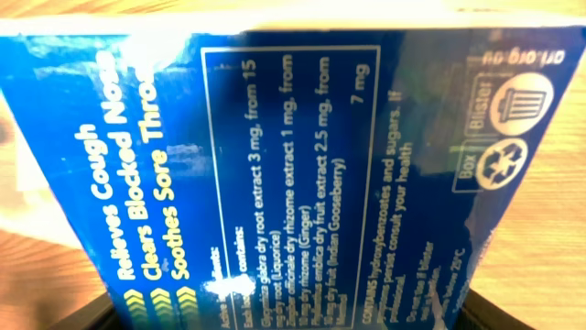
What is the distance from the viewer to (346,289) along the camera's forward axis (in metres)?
0.061

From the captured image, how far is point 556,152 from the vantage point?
0.817 ft

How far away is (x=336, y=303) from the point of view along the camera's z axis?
0.062m

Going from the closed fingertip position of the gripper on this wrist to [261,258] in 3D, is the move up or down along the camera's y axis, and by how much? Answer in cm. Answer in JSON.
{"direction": "up", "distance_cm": 1.6}

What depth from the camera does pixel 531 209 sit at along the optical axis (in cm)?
26.2

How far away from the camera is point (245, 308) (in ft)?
0.204

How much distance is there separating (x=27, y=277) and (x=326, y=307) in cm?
46.5

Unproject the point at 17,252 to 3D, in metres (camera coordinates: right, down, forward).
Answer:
(-0.328, 0.107, 0.354)

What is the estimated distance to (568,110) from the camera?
0.791 feet

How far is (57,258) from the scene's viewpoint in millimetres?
350

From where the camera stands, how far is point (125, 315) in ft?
0.204

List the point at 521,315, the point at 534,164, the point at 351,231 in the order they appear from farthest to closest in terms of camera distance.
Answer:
the point at 521,315 > the point at 534,164 > the point at 351,231

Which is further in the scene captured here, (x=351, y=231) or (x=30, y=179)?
(x=30, y=179)

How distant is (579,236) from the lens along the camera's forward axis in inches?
10.19

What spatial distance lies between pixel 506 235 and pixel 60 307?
51.1 cm

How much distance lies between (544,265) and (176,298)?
0.336 m

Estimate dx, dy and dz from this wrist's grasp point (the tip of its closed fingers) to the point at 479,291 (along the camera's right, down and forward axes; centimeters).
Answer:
(18.4, 9.0, 19.1)

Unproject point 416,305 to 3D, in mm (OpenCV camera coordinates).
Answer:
(26, 30, 61)

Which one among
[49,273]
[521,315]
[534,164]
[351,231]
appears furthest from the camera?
[49,273]

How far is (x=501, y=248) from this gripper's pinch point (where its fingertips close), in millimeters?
269

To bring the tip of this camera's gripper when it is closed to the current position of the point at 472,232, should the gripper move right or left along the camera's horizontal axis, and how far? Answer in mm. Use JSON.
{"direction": "right", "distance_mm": 36}

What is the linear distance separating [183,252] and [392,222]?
40mm

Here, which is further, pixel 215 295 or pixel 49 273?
pixel 49 273

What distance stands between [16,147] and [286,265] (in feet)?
1.137

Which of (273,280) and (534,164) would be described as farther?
(534,164)

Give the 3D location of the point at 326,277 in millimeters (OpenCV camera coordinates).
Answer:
(7, 23, 60)
